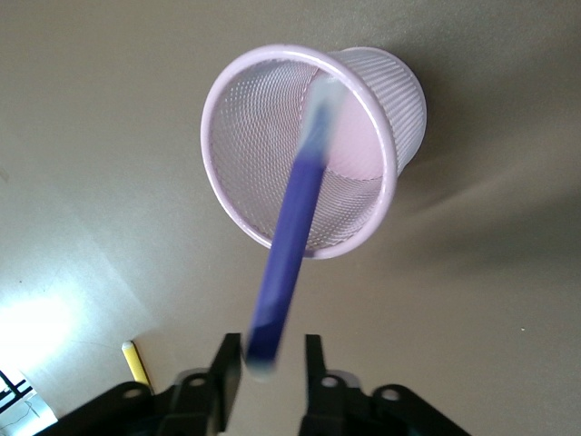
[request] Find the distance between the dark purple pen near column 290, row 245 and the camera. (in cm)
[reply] 14.1
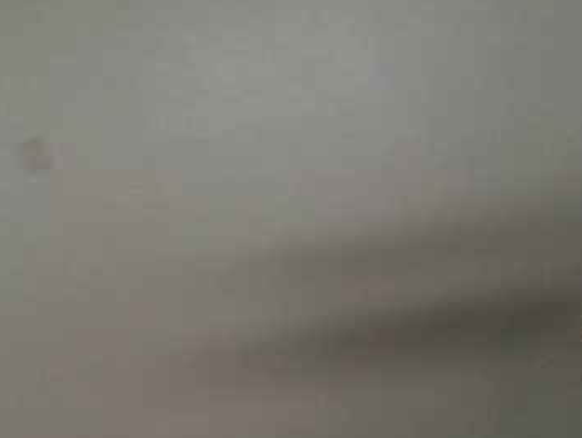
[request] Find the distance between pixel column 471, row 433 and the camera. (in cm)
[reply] 54.2
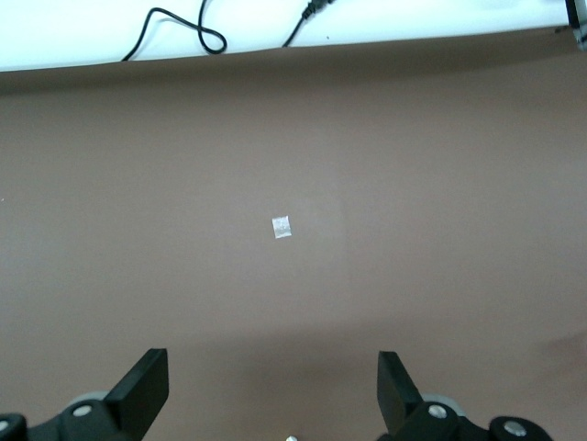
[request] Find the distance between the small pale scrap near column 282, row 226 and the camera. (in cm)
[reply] 52.6
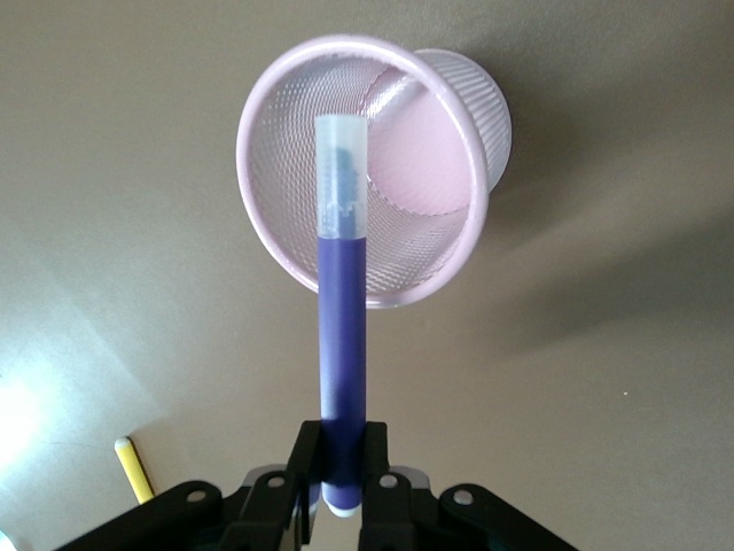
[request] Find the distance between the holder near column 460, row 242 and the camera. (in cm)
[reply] 14.1
